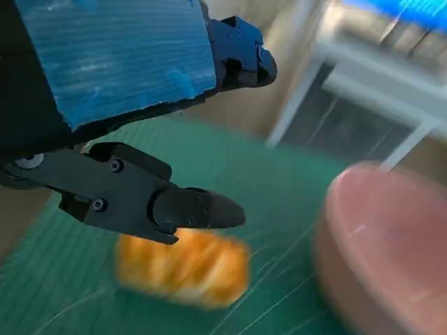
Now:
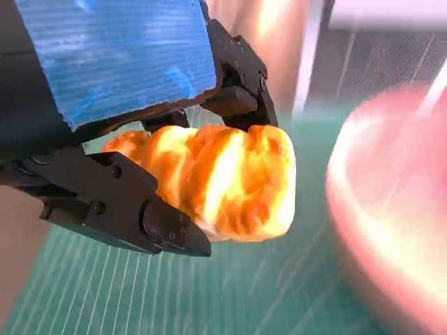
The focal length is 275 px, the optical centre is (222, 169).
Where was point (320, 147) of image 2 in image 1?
[312, 171]
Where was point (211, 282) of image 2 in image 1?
hidden
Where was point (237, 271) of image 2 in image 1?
hidden
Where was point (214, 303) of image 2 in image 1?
hidden
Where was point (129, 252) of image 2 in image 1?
hidden
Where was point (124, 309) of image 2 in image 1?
hidden
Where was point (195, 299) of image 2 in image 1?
hidden
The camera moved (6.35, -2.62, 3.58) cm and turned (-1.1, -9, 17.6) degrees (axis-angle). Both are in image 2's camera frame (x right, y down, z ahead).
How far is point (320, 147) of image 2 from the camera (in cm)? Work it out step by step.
In image 1: (312, 171)
Lens distortion: small
Corrected for the turn = (312, 171) rotated by (1.1, 9, -17.6) degrees = (357, 130)
Disparity in x = 357 - 320 = 37 px
Pixels from centre = 357 - 222 = 135 px
Depth = (focal length · move right - pixels from centre · move ahead) / disparity = (275 · 6.35 - 135 · 3.58) / 37 = (1746.25 - 483.3) / 37 = 1262.95 / 37 = 34.1 cm
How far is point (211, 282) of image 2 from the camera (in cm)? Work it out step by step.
In image 1: hidden, so can't triangulate
Depth by eye ≈ 22.9 cm
